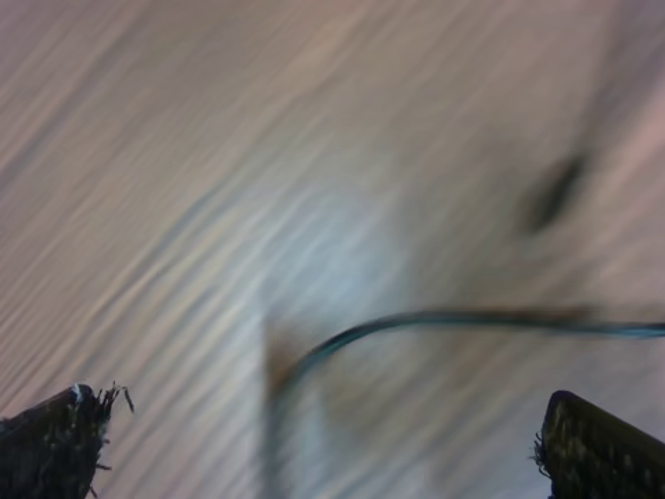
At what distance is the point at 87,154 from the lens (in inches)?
8.03

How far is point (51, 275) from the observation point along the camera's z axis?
20.2 centimetres

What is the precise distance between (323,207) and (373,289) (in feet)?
0.129

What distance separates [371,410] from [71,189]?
16.5cm

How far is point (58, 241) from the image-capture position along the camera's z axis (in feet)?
0.666

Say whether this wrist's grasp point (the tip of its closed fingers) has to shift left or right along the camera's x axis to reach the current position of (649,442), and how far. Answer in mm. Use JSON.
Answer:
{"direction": "right", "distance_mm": 51}

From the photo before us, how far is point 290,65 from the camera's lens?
0.193 m

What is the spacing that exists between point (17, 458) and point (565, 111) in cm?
19.6

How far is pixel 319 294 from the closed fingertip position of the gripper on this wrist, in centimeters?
9.1

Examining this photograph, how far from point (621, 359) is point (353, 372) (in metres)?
0.100

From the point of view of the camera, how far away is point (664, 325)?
16.5cm

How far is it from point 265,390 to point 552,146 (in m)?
0.150

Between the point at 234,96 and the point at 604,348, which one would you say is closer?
the point at 604,348

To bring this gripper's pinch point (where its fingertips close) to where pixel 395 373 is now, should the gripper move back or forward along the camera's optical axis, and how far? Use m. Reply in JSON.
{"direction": "forward", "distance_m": 0.083}

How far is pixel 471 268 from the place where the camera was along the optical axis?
0.177m

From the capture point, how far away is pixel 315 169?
0.618 feet

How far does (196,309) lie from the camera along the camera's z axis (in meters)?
0.191

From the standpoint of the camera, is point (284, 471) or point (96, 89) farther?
point (96, 89)

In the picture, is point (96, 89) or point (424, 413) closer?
point (424, 413)

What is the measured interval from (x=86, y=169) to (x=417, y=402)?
0.177 meters

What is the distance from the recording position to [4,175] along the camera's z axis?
0.687 ft

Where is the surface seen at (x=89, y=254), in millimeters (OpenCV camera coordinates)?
(-109, 2, 200)

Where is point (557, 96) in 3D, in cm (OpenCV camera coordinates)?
(8.9, -6.0, 17.7)

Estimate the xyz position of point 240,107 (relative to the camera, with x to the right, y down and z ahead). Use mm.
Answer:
(-40, -62, 195)

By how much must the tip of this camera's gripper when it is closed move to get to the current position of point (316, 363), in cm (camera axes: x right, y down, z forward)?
(-0.6, 1.2, 8.7)
